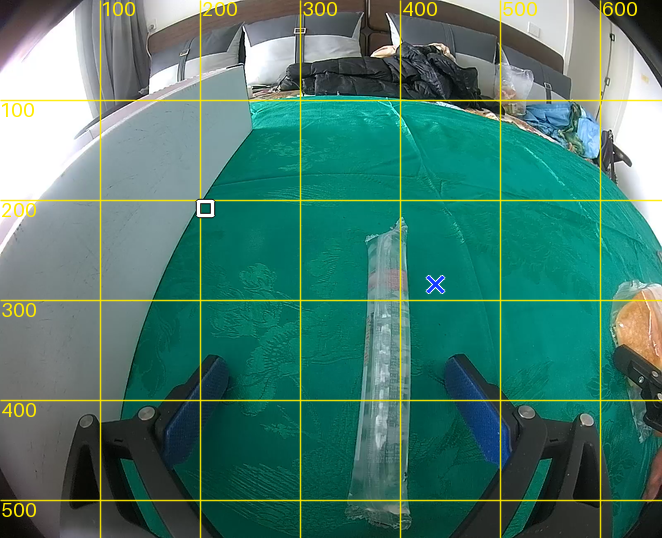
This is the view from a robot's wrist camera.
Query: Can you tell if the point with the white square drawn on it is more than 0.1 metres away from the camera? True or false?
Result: true
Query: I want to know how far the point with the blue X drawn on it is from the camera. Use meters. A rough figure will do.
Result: 0.14
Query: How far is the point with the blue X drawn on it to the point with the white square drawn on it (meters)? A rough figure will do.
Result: 0.18
